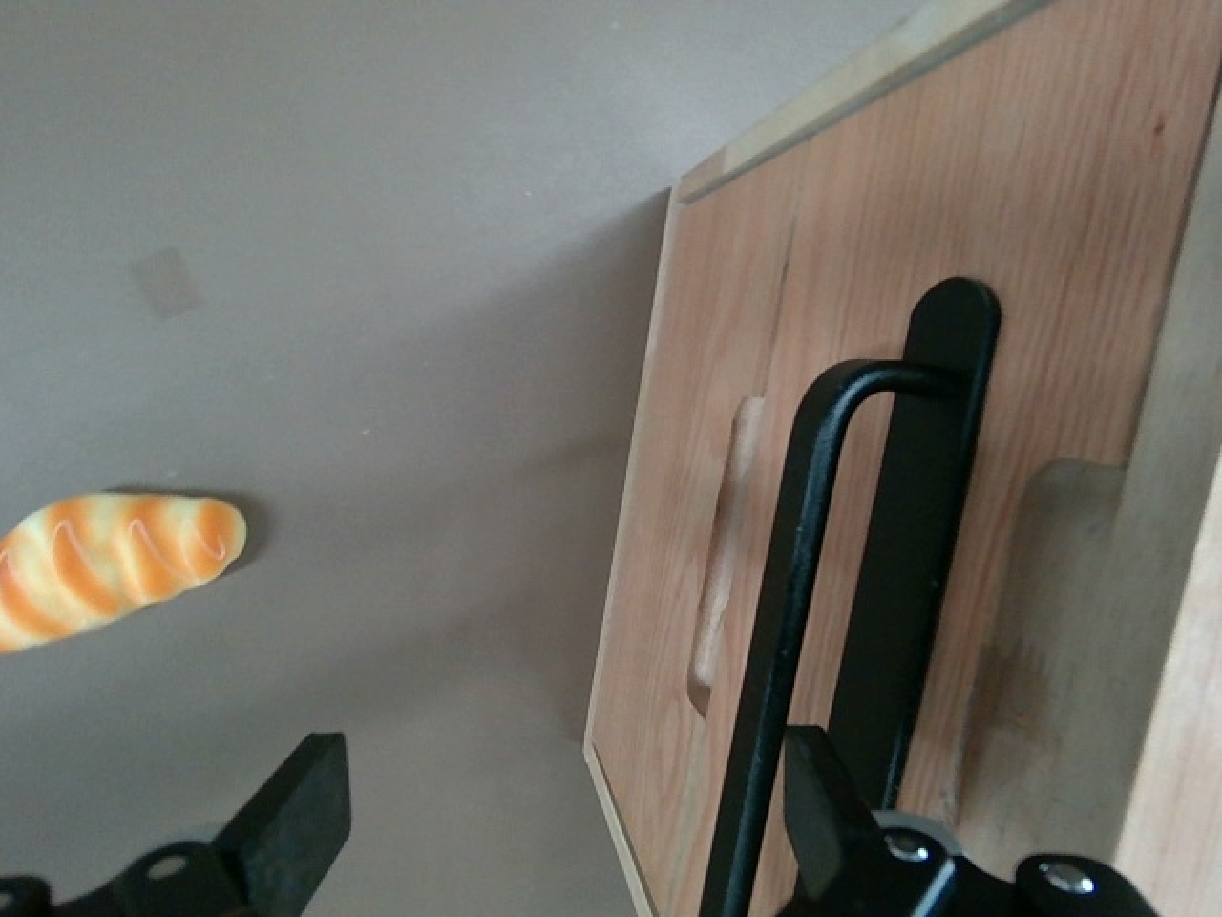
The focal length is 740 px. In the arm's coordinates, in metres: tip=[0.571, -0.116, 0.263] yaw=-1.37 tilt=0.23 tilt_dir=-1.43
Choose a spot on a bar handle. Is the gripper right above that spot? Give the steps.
Bar handle: at (800, 528)
Going straight down, the gripper lands at: (488, 486)
Gap right in the picture ≈ 0.061 m
Gap up in the picture ≈ 0.035 m (as if seen from straight overhead; perspective puts the point's pixel below the landing spot)
Picture right, in the arm's axes = (cos(yaw), sin(yaw)) = (cos(-1.37), sin(-1.37)) = (0.199, -0.980)
Picture up, in the arm's axes = (-sin(yaw), cos(yaw)) = (0.980, 0.199)
Move = gap right × picture right + gap up × picture up = 0.061 × (0.199, -0.980) + 0.035 × (0.980, 0.199) = (0.046, -0.053) m
Target = tip + move = (0.571, -0.116) + (0.046, -0.053) = (0.617, -0.169) m
Length of the move = √(0.046² + (-0.053)²) = 0.070 m
Lined up (within 0.02 m)? 0.070 ≥ 0.02, so no
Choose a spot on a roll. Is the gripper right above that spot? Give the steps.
Roll: at (115, 568)
Going straight down, the gripper lands at: (488, 486)
Gap right in the picture ≈ -0.173 m
Gap up in the picture ≈ -0.024 m
Picture right, in the arm's axes = (cos(yaw), sin(yaw)) = (cos(-1.37), sin(-1.37)) = (0.199, -0.980)
Picture up, in the arm's axes = (-sin(yaw), cos(yaw)) = (0.980, 0.199)
Move = gap right × picture right + gap up × picture up = -0.173 × (0.199, -0.980) + (-0.024) × (0.980, 0.199) = (-0.058, 0.165) m
Target = tip + move = (0.571, -0.116) + (-0.058, 0.165) = (0.513, 0.049) m
Length of the move = √((-0.058)² + 0.165²) = 0.175 m
Lined up (within 0.02 m)? 0.175 ≥ 0.02, so no
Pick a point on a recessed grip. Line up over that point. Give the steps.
Recessed grip: at (716, 554)
Going straight down, the gripper lands at: (488, 486)
Gap right in the picture ≈ 0.078 m
Gap up in the picture ≈ -0.004 m
Picture right, in the arm's axes = (cos(yaw), sin(yaw)) = (cos(-1.37), sin(-1.37)) = (0.199, -0.980)
Picture up, in the arm's axes = (-sin(yaw), cos(yaw)) = (0.980, 0.199)
Move = gap right × picture right + gap up × picture up = 0.078 × (0.199, -0.980) + (-0.004) × (0.980, 0.199) = (0.012, -0.077) m
Target = tip + move = (0.571, -0.116) + (0.012, -0.077) = (0.583, -0.193) m
Length of the move = √(0.012² + (-0.077)²) = 0.078 m
Lined up before moving (within 0.02 m)? 0.078 ≥ 0.02, so no
